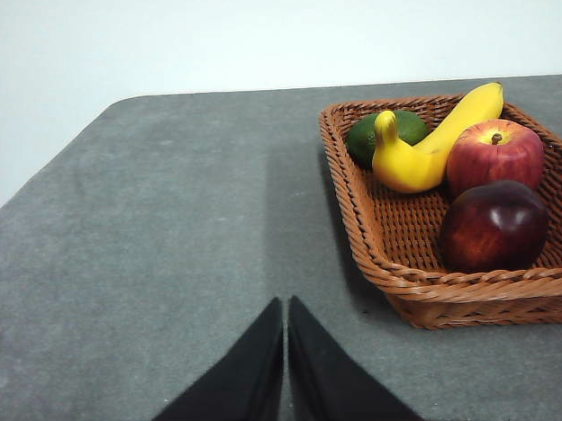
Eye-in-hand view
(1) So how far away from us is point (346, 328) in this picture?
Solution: Roughly 262 mm
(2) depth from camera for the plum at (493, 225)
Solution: Roughly 248 mm
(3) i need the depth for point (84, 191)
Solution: Roughly 433 mm
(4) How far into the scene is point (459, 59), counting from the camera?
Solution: Roughly 696 mm
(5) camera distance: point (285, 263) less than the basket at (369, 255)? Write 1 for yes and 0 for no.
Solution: 0
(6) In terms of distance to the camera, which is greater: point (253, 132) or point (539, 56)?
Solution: Point (539, 56)
